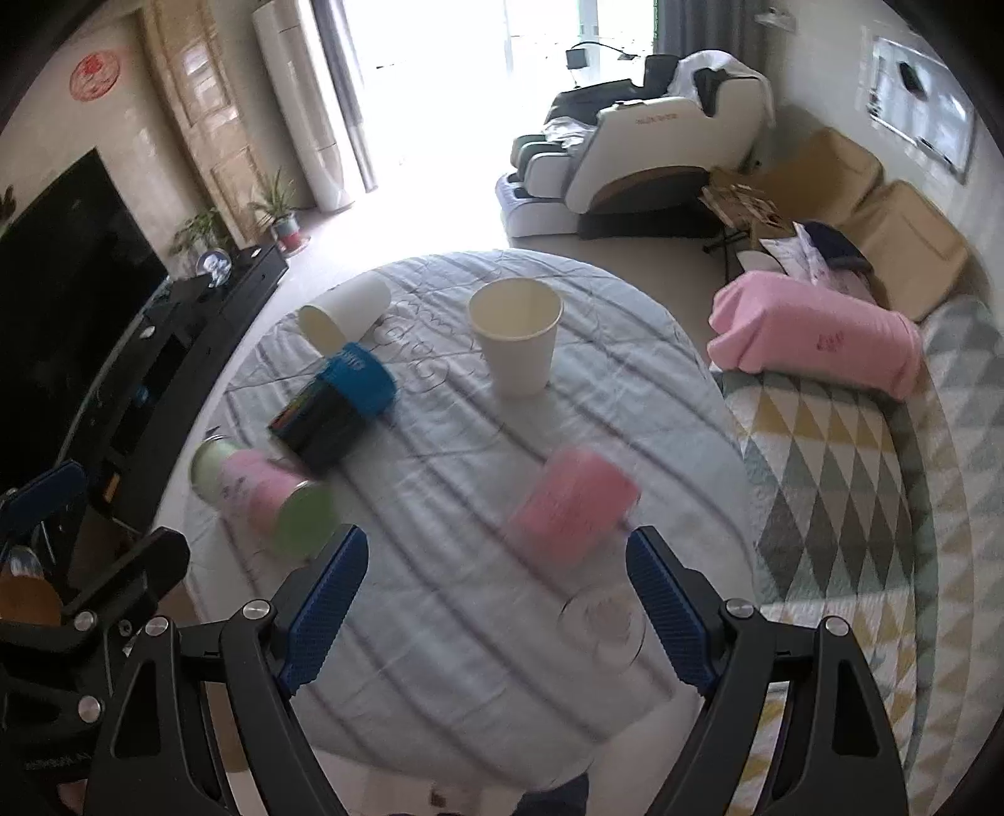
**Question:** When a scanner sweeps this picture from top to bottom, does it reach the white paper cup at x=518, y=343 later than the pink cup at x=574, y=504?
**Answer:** No.

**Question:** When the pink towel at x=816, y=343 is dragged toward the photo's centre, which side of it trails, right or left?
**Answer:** Right.

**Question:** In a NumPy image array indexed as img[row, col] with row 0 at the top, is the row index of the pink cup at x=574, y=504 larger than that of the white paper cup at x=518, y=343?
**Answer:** Yes.

